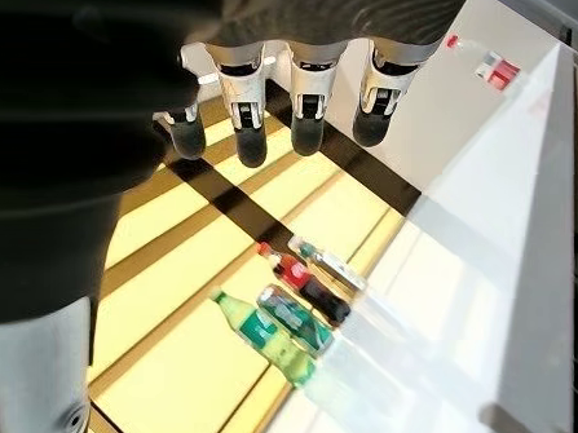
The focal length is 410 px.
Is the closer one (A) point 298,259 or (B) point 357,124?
(B) point 357,124

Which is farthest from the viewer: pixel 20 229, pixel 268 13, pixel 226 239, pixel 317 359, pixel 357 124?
pixel 226 239

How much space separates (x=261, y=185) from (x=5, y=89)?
108.8 cm

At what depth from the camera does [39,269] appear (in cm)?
6.0

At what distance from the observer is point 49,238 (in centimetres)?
5.9

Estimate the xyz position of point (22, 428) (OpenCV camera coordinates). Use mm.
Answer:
(-52, 42, 73)

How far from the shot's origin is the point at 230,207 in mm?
1029

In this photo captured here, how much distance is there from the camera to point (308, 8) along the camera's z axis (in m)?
0.089

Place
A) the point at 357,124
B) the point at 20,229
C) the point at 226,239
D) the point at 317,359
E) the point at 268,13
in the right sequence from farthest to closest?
the point at 226,239 > the point at 317,359 > the point at 357,124 > the point at 268,13 > the point at 20,229

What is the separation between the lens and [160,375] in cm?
68.1

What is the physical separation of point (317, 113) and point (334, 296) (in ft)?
2.183

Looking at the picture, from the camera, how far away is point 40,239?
0.058 meters

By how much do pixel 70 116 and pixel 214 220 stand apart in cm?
95.6

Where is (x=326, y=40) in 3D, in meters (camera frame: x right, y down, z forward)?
(0.008, -0.040, 0.100)

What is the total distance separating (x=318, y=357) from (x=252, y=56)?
0.637m

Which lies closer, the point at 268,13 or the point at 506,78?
the point at 268,13

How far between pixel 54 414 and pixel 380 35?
0.110 m

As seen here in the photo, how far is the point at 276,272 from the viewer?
0.831m

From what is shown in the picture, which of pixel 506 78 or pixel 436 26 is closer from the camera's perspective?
pixel 436 26

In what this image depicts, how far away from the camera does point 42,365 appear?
7.0cm

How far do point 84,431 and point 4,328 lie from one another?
0.128ft

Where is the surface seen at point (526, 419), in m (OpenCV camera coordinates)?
(0.105, 0.090, 0.181)

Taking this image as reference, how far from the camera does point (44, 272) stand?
0.201ft
